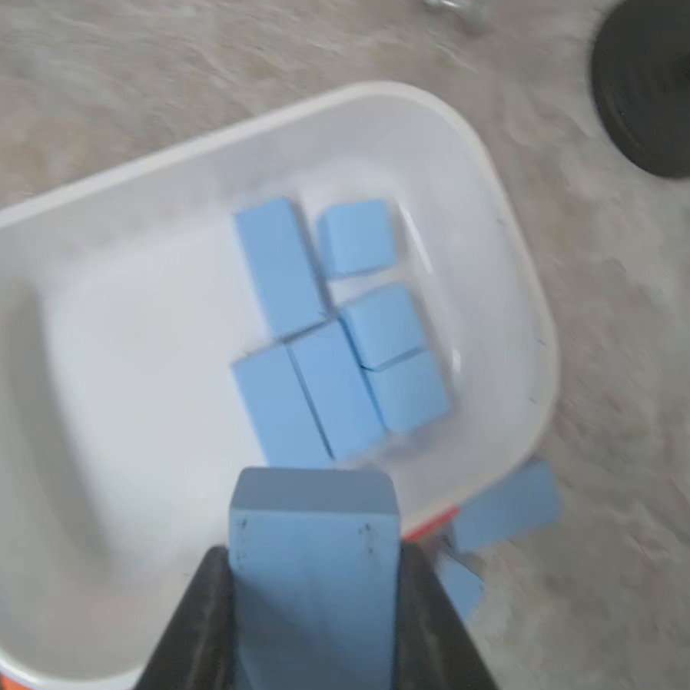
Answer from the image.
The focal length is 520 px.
**Question:** Would a ruler show the blue cube located at x=354, y=231 as wider than 1.6 cm?
(a) No
(b) Yes
**Answer:** b

**Question:** What's the distance to the blue cube located at x=354, y=231 from the camera position?
(a) 37 cm
(b) 54 cm
(c) 25 cm
**Answer:** c

**Question:** how far is the blue cube located at x=354, y=231 from the white tray located at x=67, y=327 in real life
(a) 24 cm
(b) 9 cm
(c) 15 cm
**Answer:** c

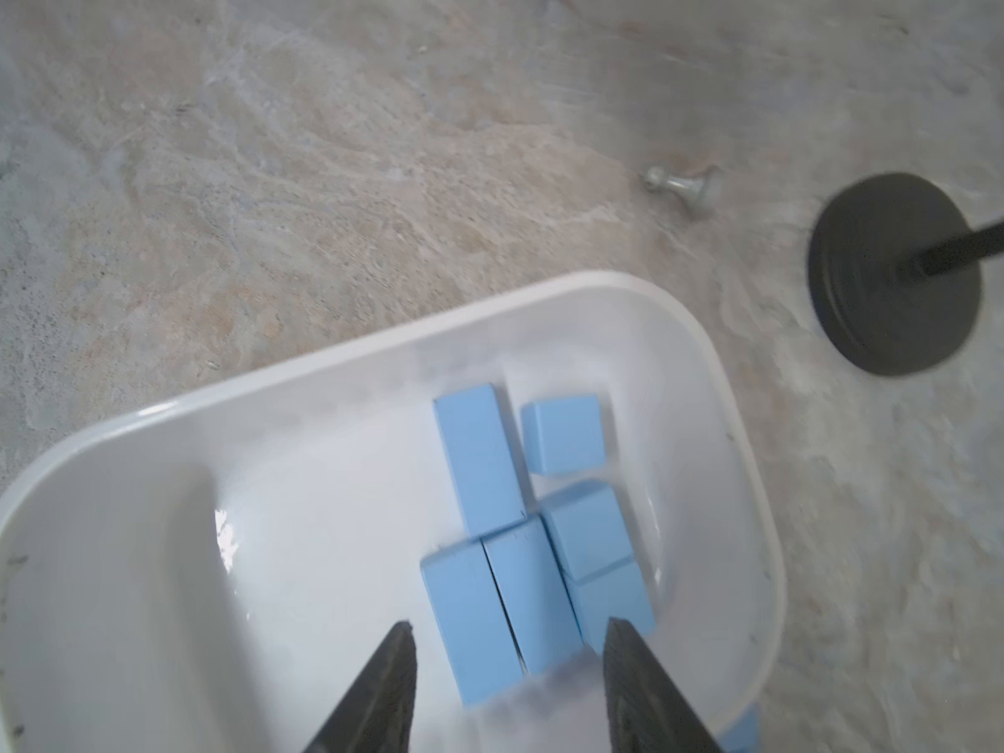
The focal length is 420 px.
**Question:** What's the distance to the white tray located at x=128, y=649 from the camera position?
(a) 8 cm
(b) 16 cm
**Answer:** b

**Question:** how far is the white tray located at x=128, y=649 from the blue block located at x=538, y=607 in real life
(a) 9 cm
(b) 5 cm
(c) 3 cm
(d) 16 cm
**Answer:** d

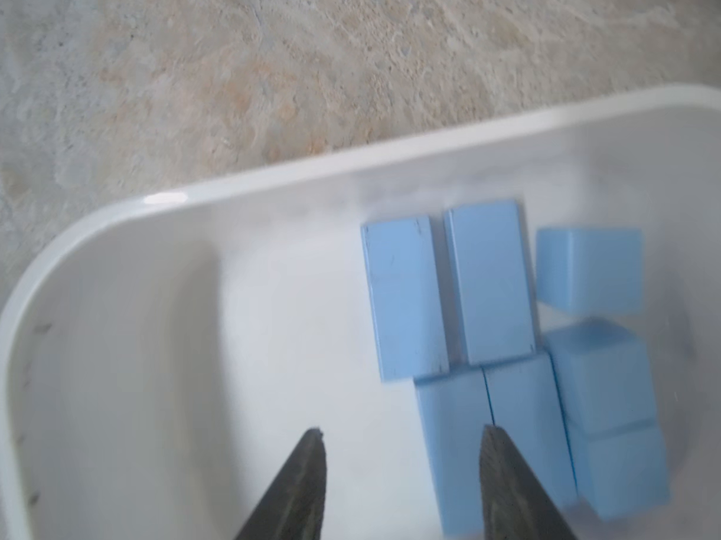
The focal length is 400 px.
**Question:** What's the distance to the blue block located at x=397, y=241 from the camera position?
(a) 57 cm
(b) 30 cm
(c) 109 cm
(d) 16 cm
**Answer:** d

**Question:** how far is the blue cube located at x=590, y=261 from the blue block located at x=397, y=241 in real life
(a) 13 cm
(b) 4 cm
(c) 7 cm
(d) 24 cm
**Answer:** c

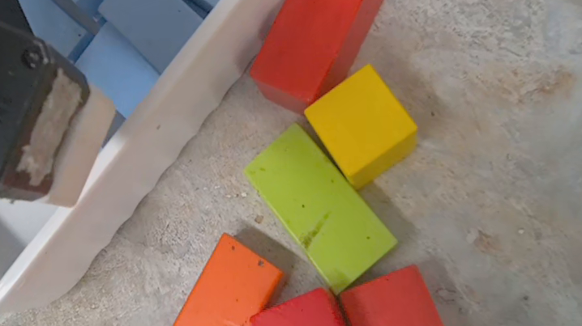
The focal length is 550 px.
**Question:** What's the distance to the green block located at x=336, y=226 from the camera position?
(a) 21 cm
(b) 49 cm
(c) 74 cm
(d) 32 cm
**Answer:** a

**Question:** how far is the yellow block located at x=363, y=125 from the green block located at x=336, y=226 in real life
(a) 7 cm
(b) 4 cm
**Answer:** b

